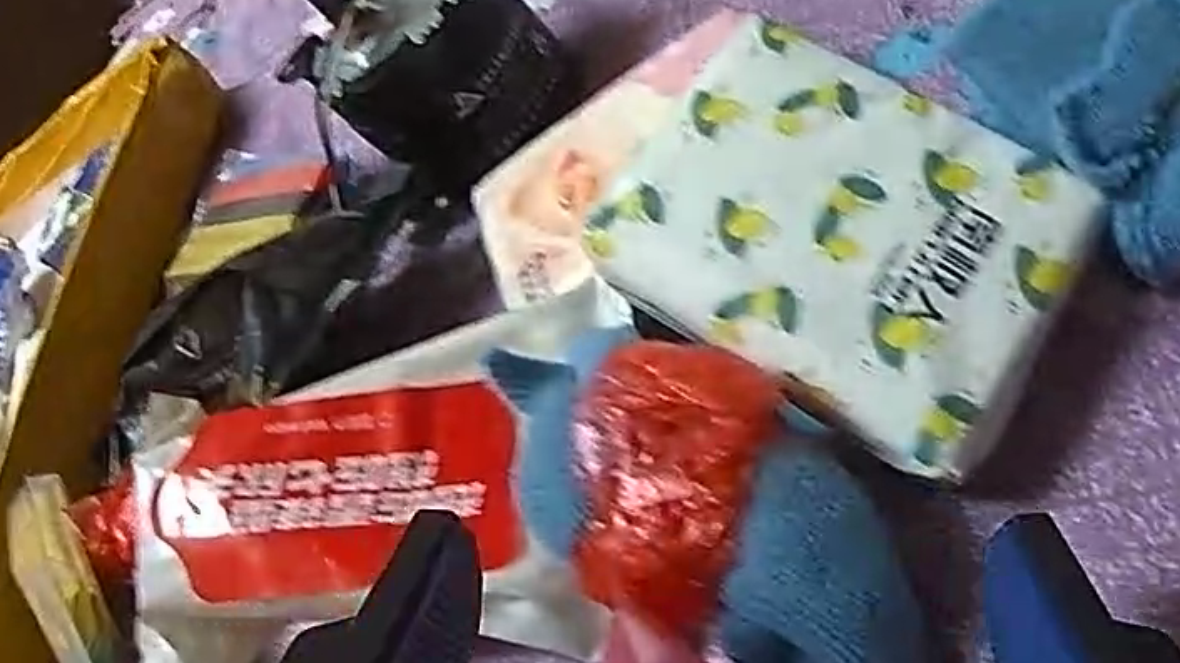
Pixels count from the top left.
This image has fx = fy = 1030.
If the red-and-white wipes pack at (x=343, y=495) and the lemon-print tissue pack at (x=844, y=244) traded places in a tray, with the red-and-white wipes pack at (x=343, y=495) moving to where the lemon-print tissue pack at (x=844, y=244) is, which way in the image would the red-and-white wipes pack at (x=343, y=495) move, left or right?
Right.
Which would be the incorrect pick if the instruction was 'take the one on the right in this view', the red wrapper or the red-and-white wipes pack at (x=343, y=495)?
The red-and-white wipes pack.
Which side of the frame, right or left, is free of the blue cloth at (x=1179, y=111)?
Left.
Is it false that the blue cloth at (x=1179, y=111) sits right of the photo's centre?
No.
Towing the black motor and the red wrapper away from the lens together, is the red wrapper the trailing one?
Yes.
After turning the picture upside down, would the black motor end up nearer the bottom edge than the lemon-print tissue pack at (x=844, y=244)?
Yes.
